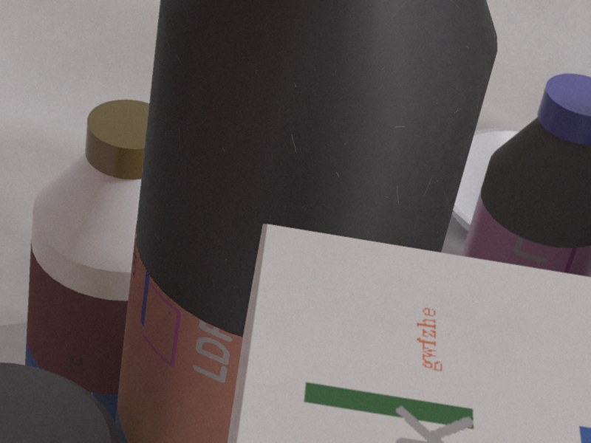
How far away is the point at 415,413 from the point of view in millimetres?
213

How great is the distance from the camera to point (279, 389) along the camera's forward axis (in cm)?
21.2

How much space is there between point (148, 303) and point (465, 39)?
0.12 metres

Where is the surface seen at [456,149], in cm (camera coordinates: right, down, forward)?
(4.1, -1.8, 35.8)

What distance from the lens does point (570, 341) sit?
0.759 feet

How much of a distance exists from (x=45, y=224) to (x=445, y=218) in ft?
0.57

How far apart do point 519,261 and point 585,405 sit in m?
0.35

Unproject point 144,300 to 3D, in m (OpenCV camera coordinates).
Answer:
(-0.043, 0.022, 0.397)

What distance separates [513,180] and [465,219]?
10.5 centimetres

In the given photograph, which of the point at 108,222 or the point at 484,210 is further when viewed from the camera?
the point at 484,210

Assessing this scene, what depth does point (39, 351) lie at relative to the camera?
524 millimetres

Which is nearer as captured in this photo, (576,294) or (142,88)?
(576,294)

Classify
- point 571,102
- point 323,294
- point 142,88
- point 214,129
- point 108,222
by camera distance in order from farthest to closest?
point 142,88 > point 571,102 > point 108,222 > point 214,129 > point 323,294

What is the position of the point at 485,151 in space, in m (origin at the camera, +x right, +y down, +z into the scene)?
(0.098, -0.036, 0.720)

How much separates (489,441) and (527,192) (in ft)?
1.14

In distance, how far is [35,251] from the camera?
50.4 centimetres

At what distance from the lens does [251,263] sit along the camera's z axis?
0.36 m

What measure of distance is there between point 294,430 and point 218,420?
19.3 cm

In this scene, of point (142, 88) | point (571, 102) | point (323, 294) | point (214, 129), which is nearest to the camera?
point (323, 294)

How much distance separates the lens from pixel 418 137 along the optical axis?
342mm

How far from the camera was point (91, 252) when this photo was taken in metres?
0.48

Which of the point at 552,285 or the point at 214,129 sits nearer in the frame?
the point at 552,285

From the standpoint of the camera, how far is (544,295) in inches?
9.44
